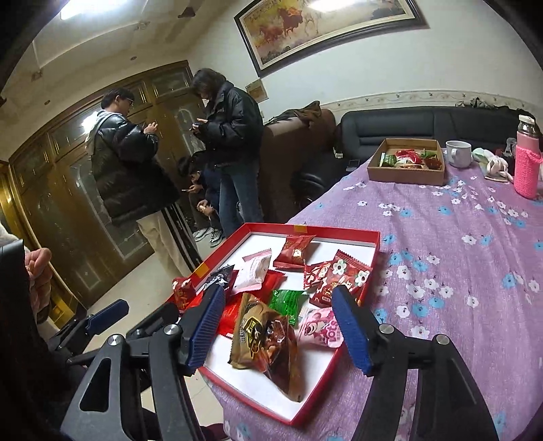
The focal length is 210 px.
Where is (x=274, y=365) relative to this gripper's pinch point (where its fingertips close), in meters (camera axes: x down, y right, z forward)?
(0.073, -0.004, 0.020)

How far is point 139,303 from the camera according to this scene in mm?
1683

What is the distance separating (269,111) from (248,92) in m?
0.411

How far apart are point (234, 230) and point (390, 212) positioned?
4.283ft

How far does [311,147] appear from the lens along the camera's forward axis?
1.539 metres

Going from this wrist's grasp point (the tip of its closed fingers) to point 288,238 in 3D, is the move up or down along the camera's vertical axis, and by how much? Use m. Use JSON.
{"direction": "up", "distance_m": 0.029}

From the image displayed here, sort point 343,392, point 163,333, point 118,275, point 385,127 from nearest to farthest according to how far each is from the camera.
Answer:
1. point 163,333
2. point 343,392
3. point 385,127
4. point 118,275

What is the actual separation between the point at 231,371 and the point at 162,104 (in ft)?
11.022

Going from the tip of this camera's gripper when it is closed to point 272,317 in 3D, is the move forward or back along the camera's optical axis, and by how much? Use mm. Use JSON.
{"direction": "forward", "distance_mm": 63}

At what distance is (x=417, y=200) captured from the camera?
355mm

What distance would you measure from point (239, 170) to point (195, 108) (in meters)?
2.424

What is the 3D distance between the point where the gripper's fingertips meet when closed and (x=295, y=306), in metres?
0.113

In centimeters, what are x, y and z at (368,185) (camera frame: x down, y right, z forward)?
(-11.6, 21.7, 46.1)

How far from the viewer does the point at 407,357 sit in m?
0.056

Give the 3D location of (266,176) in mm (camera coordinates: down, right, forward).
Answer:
(-383, -70, 1362)

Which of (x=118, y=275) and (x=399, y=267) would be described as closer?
(x=399, y=267)

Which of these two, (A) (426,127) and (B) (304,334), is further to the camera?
(A) (426,127)

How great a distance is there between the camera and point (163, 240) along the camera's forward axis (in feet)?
3.597

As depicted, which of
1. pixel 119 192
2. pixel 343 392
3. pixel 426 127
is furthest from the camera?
pixel 426 127

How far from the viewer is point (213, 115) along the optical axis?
108.5cm

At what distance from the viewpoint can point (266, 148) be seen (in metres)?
1.292

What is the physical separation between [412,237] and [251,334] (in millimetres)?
274

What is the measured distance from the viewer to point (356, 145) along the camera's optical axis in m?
1.462

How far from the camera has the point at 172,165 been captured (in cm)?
263.8

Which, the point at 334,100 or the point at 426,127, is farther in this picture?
the point at 334,100

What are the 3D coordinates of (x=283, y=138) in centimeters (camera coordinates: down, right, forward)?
(-66.3, 4.0, 134.5)

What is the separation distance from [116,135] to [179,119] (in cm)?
234.4
